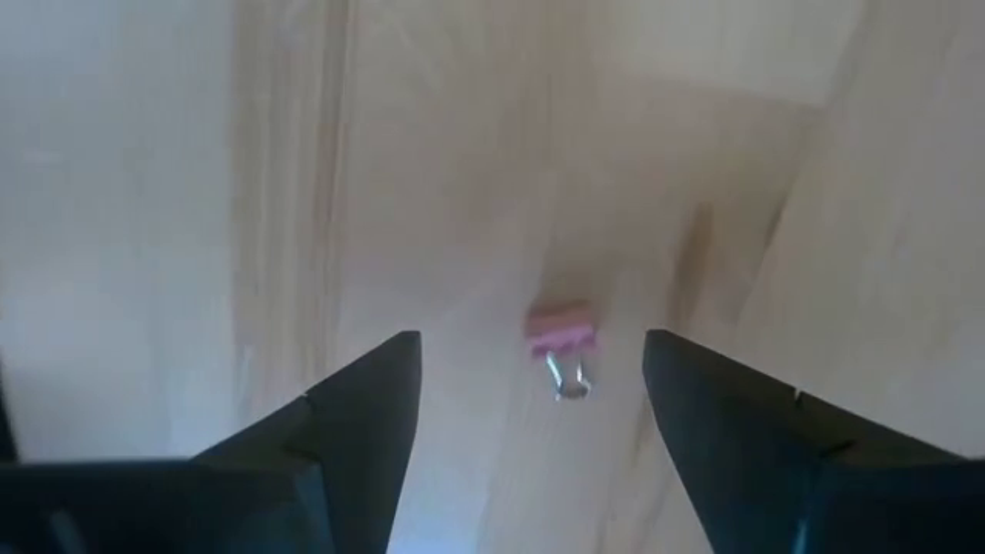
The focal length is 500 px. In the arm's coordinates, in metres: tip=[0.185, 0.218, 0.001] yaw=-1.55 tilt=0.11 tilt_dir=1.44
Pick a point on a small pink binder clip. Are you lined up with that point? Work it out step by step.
Small pink binder clip: pixel (557, 334)
Where the gripper would land: (541, 347)
Gap right in the image ≈ 0.003 m
Gap up in the image ≈ 0.004 m
Image right, in the arm's axes = (cos(yaw), sin(yaw)) = (cos(-1.55), sin(-1.55)) = (0.021, -1.000)
Image up, in the arm's axes = (-sin(yaw), cos(yaw)) = (1.000, 0.021)
Move = gap right × image right + gap up × image up = 0.003 × (0.021, -1.000) + 0.004 × (1.000, 0.021) = (0.004, -0.003) m
New position = tip + move = (0.185, 0.218) + (0.004, -0.003) = (0.189, 0.215) m
Distance to move = √(0.004² + (-0.003)²) = 0.005 m
Lined up (within 0.02 m)? 0.005 < 0.02, so yes
